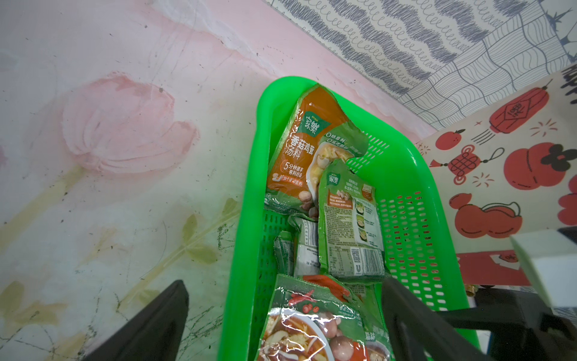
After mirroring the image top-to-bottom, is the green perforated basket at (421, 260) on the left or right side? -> right
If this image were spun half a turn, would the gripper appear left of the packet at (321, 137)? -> no
